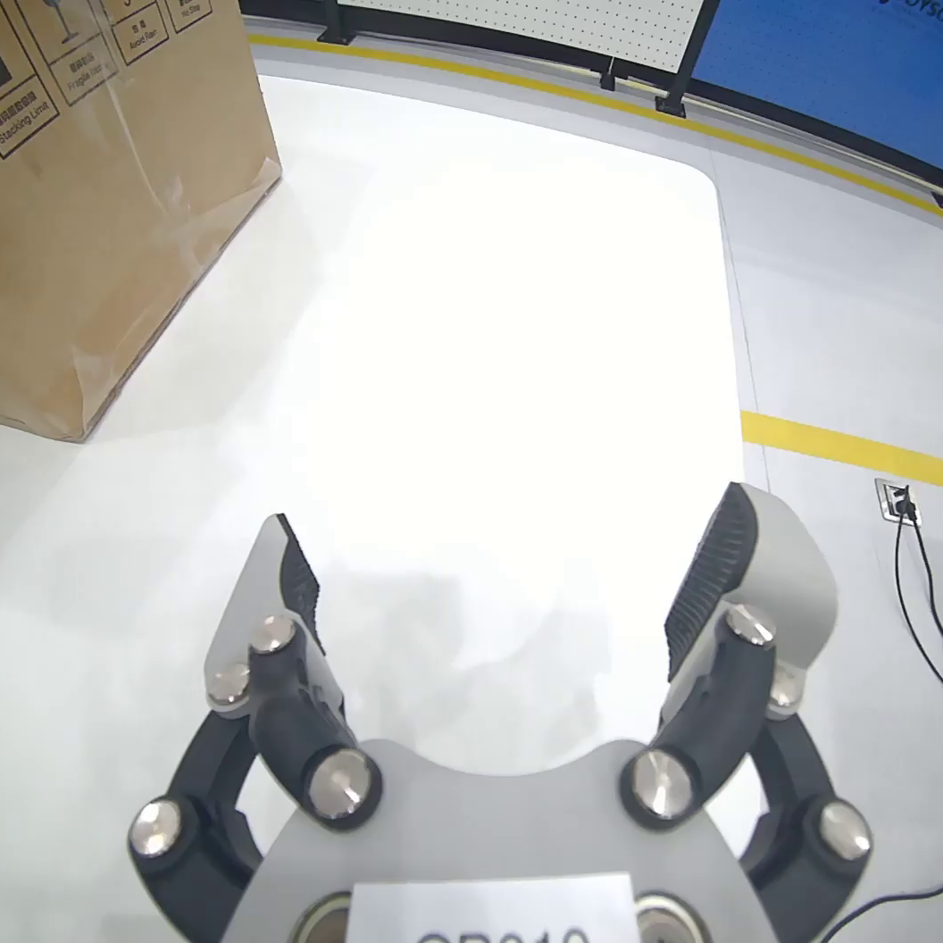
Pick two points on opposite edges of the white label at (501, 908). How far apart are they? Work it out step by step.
True size ~ 3.2 cm
Opposite edges: (350, 908), (634, 908)
Size in pixels = 634 - 350 = 284 px
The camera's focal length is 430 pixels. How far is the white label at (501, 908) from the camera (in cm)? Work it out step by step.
Distance = focal length * true size / size in pixels = 430 * 3.2 / 284 = 4.8 cm
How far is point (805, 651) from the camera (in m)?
0.077
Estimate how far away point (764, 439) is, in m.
1.004
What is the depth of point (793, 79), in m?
1.667
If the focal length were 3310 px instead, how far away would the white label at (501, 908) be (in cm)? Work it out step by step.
Distance = focal length * true size / size in pixels = 3310 * 3.2 / 284 = 37.3 cm
